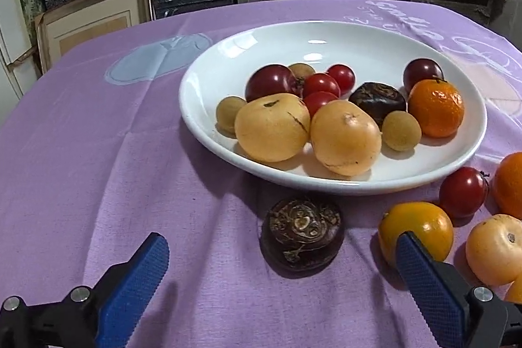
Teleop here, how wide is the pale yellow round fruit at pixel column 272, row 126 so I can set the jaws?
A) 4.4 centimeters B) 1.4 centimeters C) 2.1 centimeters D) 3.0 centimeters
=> A)
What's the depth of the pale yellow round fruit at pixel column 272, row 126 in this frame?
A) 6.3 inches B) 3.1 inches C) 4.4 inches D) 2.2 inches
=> A)
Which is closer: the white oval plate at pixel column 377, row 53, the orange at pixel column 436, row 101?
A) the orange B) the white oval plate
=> A)
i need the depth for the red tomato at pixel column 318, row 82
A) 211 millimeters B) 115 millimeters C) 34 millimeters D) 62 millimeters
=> A)
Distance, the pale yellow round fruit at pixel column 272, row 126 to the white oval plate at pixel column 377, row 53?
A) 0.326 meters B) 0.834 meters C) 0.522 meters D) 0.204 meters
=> D)
